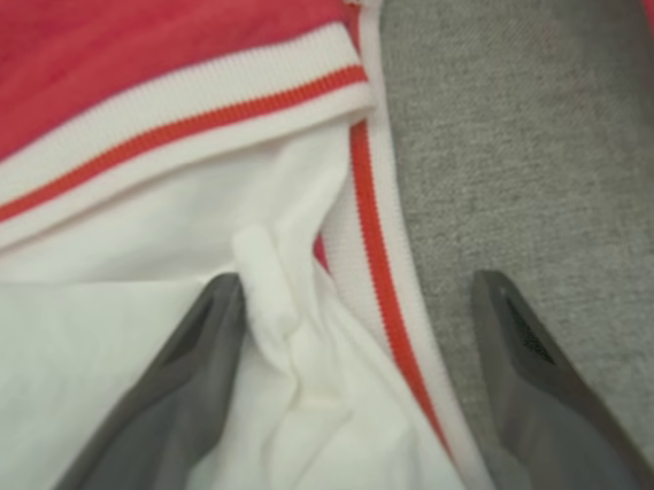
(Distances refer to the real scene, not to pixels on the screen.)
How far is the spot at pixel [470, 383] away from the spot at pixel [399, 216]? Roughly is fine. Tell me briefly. 30 millimetres
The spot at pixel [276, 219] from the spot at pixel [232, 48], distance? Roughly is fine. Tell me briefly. Around 32 millimetres, point to point.
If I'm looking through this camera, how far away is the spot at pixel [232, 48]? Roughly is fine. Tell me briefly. It's 101 millimetres away.
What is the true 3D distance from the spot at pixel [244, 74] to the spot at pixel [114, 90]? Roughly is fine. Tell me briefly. I get 24 millimetres.
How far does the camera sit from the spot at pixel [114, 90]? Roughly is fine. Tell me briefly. I'd say 101 millimetres.
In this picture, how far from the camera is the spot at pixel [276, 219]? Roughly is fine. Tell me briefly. It's roughly 98 millimetres from the lens.
